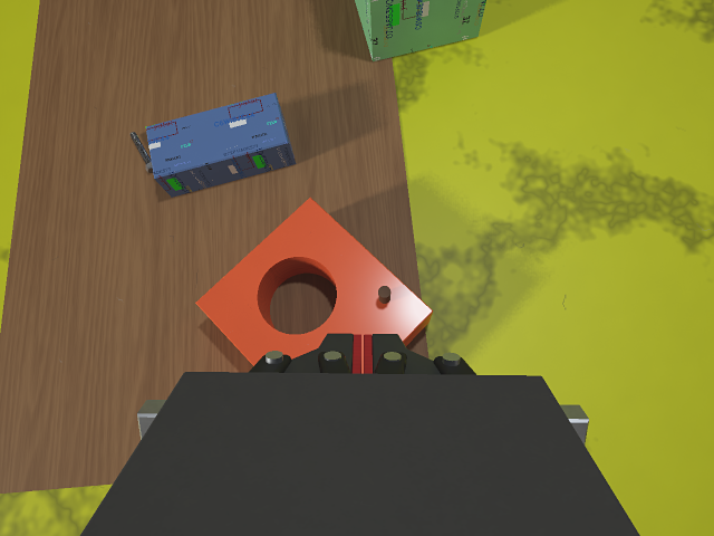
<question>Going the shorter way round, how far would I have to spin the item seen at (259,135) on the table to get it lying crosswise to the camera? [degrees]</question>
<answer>15 degrees</answer>
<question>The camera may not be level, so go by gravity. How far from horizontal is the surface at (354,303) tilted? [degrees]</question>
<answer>0 degrees</answer>
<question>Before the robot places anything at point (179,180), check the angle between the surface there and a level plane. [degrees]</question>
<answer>90 degrees</answer>
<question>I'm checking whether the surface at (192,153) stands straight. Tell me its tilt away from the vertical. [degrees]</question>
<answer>90 degrees</answer>
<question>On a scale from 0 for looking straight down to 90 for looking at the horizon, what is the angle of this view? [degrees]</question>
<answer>17 degrees</answer>
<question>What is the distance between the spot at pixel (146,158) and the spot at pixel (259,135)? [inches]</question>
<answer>3 inches</answer>
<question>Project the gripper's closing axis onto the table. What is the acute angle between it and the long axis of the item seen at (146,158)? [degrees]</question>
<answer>57 degrees</answer>
